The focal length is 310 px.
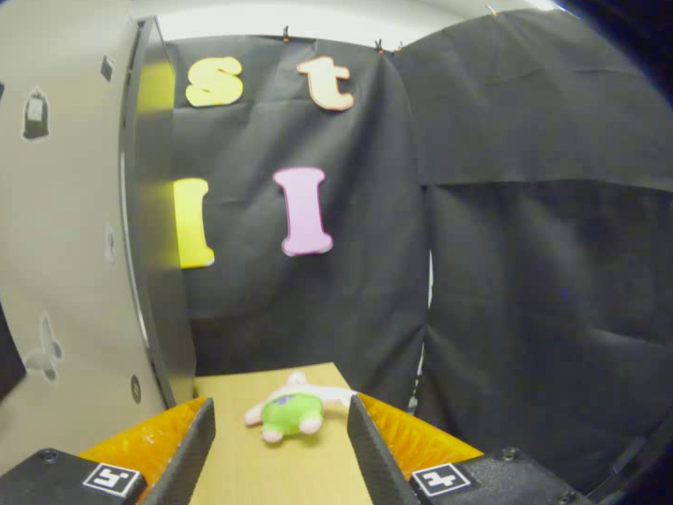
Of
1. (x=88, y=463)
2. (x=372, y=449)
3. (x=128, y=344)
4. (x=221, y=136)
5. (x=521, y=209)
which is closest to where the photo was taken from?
(x=88, y=463)

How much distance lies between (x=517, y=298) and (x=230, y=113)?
1.062m

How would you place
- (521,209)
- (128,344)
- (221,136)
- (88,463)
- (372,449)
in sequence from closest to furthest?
(88,463) < (372,449) < (128,344) < (521,209) < (221,136)

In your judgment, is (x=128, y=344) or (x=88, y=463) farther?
(x=128, y=344)

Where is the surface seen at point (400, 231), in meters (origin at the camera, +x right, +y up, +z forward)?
(0.210, 0.080, 0.964)

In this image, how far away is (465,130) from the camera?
78.3 centimetres

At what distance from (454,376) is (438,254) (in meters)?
0.472

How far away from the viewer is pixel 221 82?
2.701ft

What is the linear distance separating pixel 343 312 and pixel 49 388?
2.825 ft

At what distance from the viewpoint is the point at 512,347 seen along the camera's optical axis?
29.00 inches

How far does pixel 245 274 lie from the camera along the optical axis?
2.746 ft

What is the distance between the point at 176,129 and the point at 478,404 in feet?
4.657

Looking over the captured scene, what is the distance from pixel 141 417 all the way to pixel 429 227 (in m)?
0.961

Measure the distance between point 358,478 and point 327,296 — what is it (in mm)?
607

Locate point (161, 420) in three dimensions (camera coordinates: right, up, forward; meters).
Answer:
(-0.074, -0.083, 0.095)

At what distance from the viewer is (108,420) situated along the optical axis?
0.550 feet

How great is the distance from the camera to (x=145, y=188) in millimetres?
354

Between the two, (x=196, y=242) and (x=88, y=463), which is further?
(x=196, y=242)

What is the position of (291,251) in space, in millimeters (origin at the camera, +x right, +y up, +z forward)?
(-132, 5, 879)

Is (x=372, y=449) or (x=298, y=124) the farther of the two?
(x=298, y=124)

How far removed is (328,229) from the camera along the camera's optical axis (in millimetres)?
912

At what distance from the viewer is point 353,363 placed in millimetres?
960

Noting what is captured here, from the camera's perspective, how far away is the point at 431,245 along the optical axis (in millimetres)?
978
